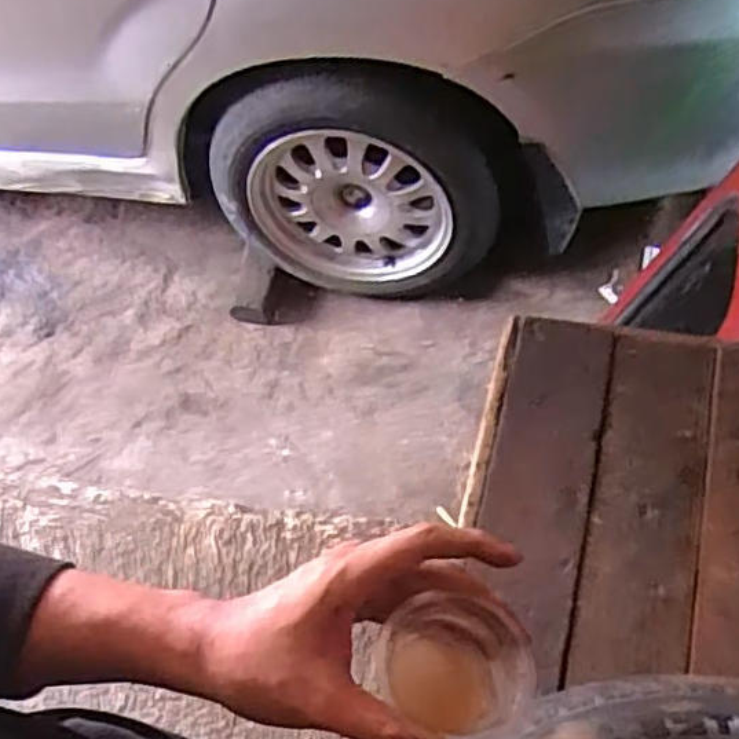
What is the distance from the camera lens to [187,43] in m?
1.384

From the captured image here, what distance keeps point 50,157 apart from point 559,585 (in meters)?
1.408

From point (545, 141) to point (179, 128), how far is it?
646mm

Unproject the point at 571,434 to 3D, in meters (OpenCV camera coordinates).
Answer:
(0.188, 0.064, 0.786)

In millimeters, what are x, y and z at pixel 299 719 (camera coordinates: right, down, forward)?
(-32, 158, 359)

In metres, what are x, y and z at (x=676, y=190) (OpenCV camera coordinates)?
(0.538, -0.307, 1.524)

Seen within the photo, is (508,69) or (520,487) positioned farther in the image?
(508,69)

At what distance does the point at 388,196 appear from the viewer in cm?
158.5

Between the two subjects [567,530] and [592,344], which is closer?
[567,530]

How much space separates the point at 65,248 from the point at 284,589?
1.765 meters

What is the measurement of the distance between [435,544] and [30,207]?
1869 mm

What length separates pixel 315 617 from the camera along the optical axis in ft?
1.187

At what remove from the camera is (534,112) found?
4.535ft

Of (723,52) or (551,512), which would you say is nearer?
(551,512)

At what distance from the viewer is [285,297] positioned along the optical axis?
5.923 feet

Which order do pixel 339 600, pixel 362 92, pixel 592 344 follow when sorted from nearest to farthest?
pixel 339 600 → pixel 592 344 → pixel 362 92

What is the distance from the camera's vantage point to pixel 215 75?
4.582 ft

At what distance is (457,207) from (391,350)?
0.313 metres

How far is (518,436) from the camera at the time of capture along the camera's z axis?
78.8 centimetres

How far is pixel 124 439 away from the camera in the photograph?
1686mm

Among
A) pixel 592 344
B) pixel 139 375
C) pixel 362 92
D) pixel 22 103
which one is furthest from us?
pixel 139 375

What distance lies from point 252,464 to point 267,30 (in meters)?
0.765

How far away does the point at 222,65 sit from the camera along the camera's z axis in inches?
54.62
